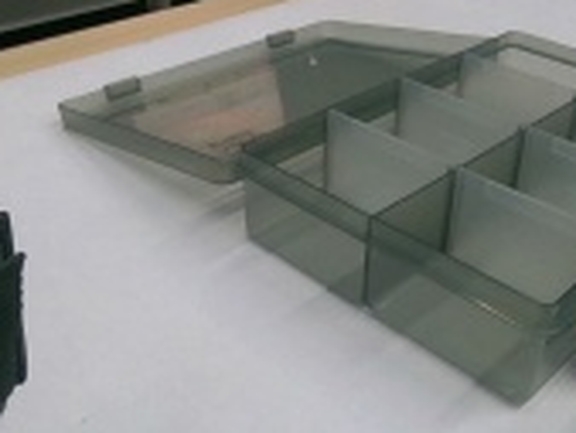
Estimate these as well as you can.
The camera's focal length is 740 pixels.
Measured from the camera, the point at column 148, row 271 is 28.1 centimeters away.
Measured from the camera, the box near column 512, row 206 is 25.3 centimeters away.
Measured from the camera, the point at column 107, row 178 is 33.4 centimeters away.
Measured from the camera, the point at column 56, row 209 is 31.5 centimeters away.
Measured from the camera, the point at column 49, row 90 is 41.3 centimeters away.
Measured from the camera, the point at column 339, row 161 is 30.6 centimeters away.
